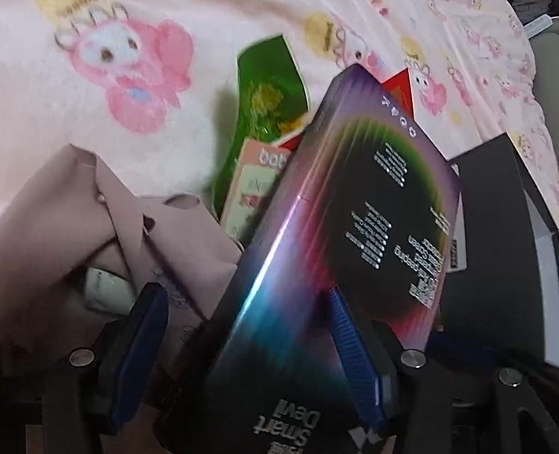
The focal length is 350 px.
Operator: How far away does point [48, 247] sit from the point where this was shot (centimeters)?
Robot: 9.3cm
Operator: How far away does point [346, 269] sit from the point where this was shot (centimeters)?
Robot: 13.7cm
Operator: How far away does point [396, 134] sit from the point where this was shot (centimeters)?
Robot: 17.1cm
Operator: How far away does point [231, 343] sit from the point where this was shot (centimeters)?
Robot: 10.7cm
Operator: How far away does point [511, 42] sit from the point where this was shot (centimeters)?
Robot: 83.1cm
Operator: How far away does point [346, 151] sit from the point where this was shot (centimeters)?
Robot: 14.7cm
